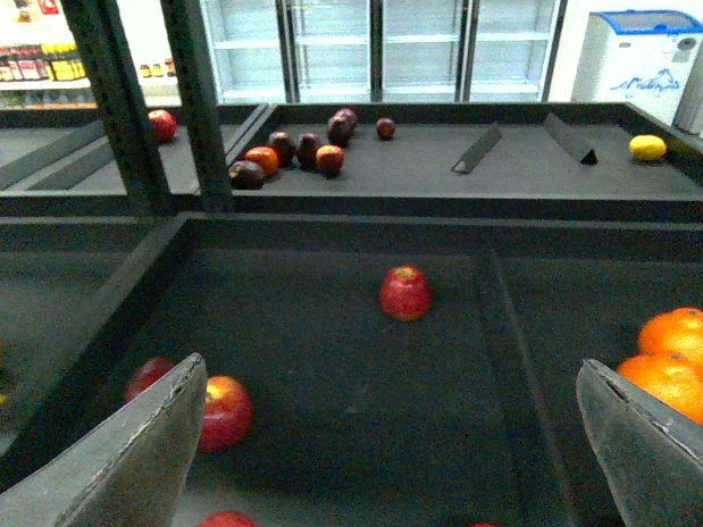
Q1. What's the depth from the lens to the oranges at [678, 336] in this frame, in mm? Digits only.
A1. 552

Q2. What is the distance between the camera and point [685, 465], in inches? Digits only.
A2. 2.8

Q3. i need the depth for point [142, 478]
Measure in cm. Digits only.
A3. 7.4

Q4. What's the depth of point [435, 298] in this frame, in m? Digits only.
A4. 0.775

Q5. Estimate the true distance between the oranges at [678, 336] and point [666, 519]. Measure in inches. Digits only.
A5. 23.5

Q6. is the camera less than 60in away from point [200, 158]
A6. yes

